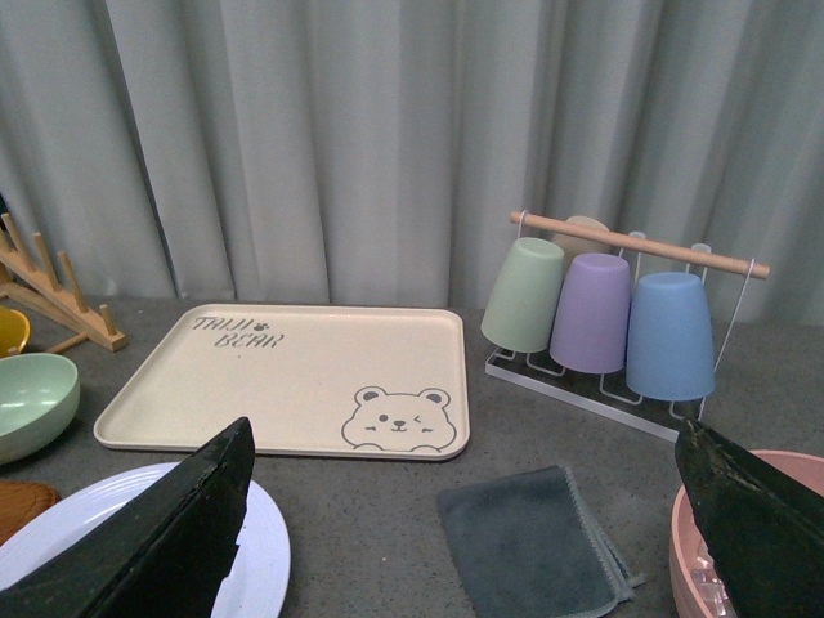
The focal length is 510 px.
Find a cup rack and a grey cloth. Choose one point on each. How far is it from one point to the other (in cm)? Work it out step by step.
Cup rack: pixel (533, 372), depth ≈ 59.5 cm
Grey cloth: pixel (533, 554), depth ≈ 39.0 cm
Difference in the image plane ≈ 12.6 cm
Depth difference = 59.5 − 39.0 = 20.5 cm
Straight-line distance = √(difference in the image plane² + depth difference²) = √(12.6² + 20.5²) = 24.1 cm
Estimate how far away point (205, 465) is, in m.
0.081
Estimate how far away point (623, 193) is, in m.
0.693
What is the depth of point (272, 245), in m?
0.704
